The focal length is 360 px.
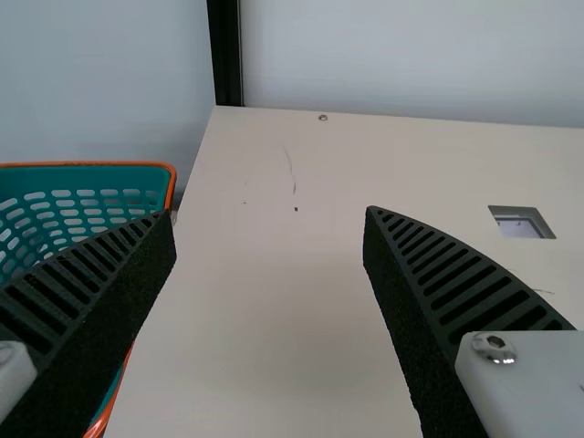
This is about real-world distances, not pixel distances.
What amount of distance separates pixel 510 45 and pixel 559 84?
0.125 meters

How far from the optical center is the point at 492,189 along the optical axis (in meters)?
0.449

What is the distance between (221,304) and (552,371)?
0.278m

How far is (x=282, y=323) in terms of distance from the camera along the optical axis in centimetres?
30.3

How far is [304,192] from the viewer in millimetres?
420

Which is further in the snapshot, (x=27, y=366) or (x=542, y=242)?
(x=542, y=242)

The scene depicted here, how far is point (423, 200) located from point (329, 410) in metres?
0.264

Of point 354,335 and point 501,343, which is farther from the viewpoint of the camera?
point 354,335

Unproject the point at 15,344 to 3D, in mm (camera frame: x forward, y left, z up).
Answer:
(68, 53, -25)

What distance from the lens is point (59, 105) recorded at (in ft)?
1.966

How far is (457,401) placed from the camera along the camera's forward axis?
0.067 meters

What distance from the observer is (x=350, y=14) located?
506mm

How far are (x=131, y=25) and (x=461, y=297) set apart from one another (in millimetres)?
591

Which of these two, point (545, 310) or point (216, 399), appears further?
point (216, 399)

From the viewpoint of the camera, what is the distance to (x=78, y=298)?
0.088 m

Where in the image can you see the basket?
(172, 186)

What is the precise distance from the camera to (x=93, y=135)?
0.641 metres

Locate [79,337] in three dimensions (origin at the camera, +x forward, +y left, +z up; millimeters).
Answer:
(79, 47, -28)
